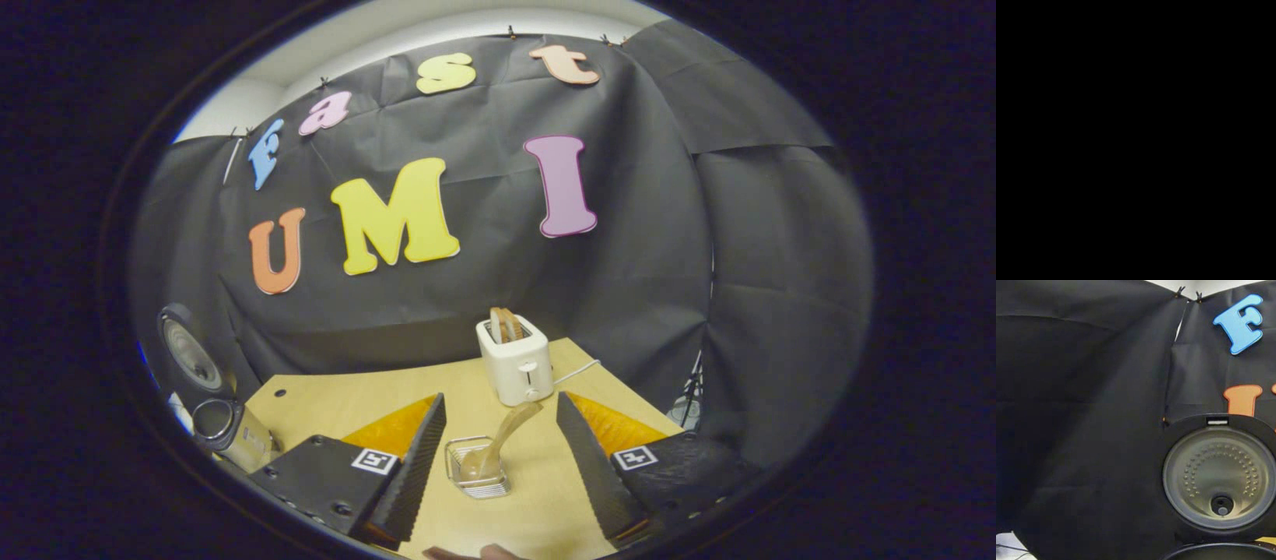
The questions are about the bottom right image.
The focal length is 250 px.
how far away is pixel 1163,335 from the camera in this shot 116.1 centimeters from the camera.
Estimate how far from the lens pixel 1217,518 is. Depth: 35.6 centimeters.
Compute the depth of pixel 1154,384 in camera coordinates. 111.2 centimeters.
Give me the depth of pixel 1113,486. 96.3 centimeters or so.
Checking: how far is pixel 1154,384 from pixel 1217,518? Just about 83.8 centimeters.
Tell me: pixel 1197,380 or pixel 1197,507, which is nearer the camera? Pixel 1197,507 is in front.
